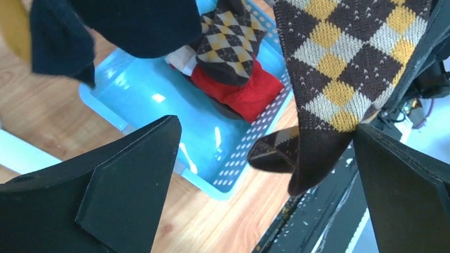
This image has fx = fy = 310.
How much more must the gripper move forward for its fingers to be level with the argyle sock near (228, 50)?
Around 232 millimeters.
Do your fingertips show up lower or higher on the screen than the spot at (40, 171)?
Higher.
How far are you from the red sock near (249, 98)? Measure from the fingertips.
Around 293 millimeters.
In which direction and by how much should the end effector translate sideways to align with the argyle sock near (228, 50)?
54 millimeters to the left.
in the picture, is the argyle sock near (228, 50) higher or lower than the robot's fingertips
Higher.
